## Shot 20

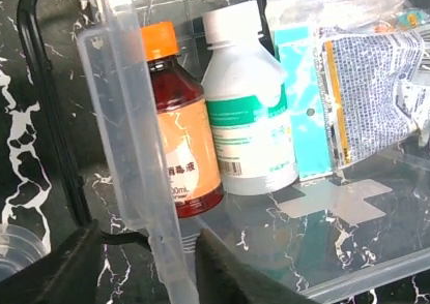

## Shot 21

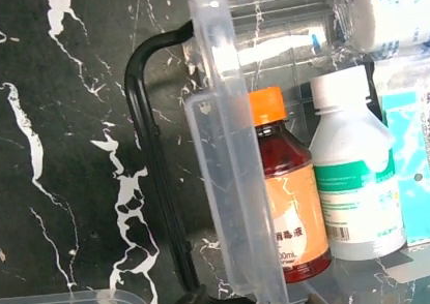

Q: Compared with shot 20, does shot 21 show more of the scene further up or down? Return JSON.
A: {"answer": "up"}
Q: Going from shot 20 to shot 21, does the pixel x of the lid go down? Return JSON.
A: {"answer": "no"}
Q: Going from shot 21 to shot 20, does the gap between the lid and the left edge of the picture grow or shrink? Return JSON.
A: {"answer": "shrink"}
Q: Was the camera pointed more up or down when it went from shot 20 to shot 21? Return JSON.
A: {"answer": "up"}
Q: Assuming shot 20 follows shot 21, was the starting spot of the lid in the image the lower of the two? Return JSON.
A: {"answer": "yes"}
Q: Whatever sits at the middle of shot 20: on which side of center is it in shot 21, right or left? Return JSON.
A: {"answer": "right"}
